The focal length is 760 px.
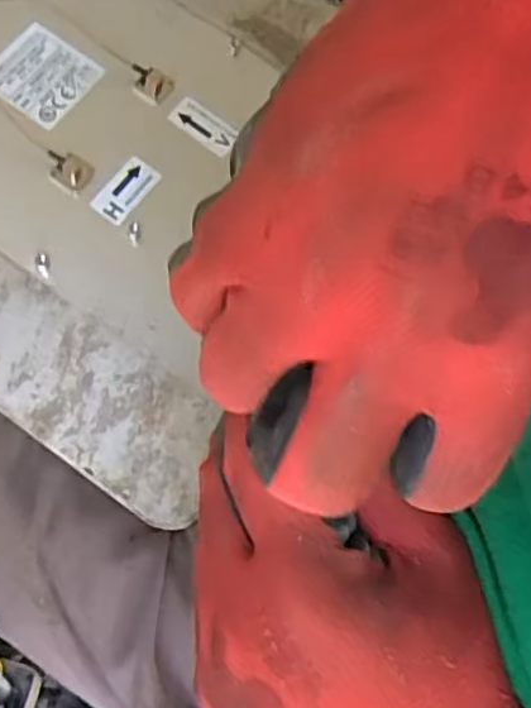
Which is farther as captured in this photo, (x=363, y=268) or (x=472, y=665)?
(x=472, y=665)

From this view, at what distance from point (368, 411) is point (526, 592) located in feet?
0.283

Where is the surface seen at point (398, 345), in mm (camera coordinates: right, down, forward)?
(28, -2, 169)

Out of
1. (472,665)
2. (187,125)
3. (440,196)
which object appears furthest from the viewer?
(187,125)

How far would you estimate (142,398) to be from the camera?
35.7 centimetres

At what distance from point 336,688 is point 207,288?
0.108 metres

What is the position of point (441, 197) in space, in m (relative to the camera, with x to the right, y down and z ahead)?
(0.036, -0.033, 0.165)

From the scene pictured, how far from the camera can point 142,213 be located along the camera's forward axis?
38.5 centimetres

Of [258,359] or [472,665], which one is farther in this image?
[472,665]

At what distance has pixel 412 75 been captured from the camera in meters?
0.167

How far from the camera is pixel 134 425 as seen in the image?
0.353 metres

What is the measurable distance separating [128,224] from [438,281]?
0.243 metres

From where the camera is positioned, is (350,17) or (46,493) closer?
(350,17)

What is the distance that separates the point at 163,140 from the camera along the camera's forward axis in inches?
15.75

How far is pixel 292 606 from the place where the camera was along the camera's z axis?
0.201m

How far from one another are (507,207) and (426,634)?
114mm

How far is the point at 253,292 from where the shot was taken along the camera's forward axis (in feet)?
0.597

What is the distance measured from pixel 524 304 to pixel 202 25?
0.323m

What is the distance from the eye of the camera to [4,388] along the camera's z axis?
343 mm

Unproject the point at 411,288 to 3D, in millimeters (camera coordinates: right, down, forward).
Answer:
(30, -14, 166)

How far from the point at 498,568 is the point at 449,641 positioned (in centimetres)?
2.8

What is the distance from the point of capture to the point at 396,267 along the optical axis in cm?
16.6

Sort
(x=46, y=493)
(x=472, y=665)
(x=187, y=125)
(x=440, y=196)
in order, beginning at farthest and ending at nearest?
(x=187, y=125) → (x=46, y=493) → (x=472, y=665) → (x=440, y=196)
